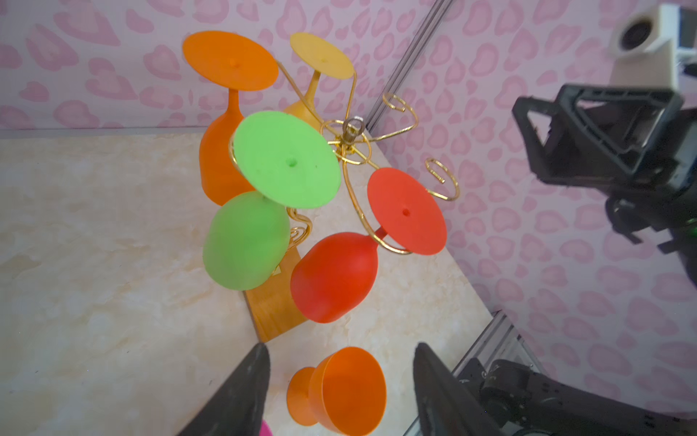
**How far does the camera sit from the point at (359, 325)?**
50.1 centimetres.

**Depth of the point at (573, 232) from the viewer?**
57.4 centimetres.

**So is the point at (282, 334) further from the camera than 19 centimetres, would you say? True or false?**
True.

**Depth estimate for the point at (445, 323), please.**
60.2 centimetres.

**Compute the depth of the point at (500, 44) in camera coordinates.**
60.4 centimetres.

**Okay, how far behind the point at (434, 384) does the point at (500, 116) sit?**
56.3 centimetres.

